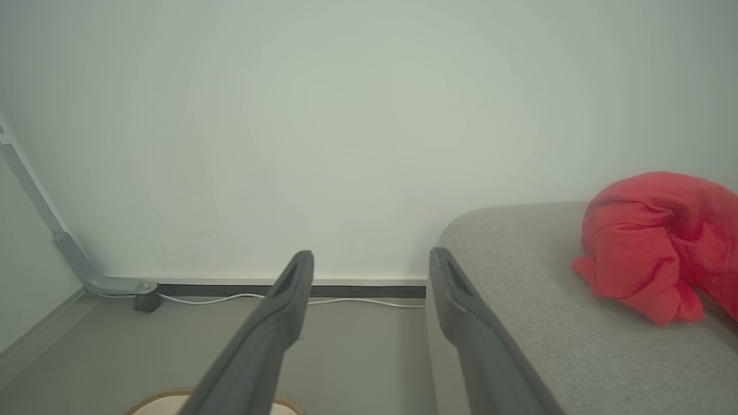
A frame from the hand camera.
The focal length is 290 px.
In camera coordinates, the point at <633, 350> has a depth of 0.215 m.
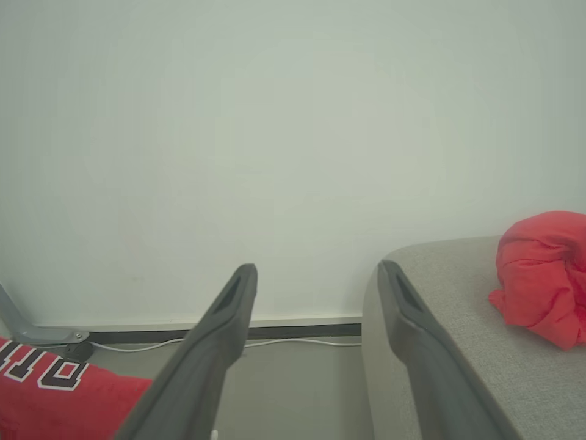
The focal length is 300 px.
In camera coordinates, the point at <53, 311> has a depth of 0.849 m.
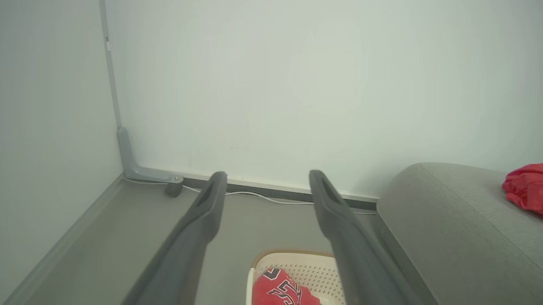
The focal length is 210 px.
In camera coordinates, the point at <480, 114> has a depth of 0.711 m.
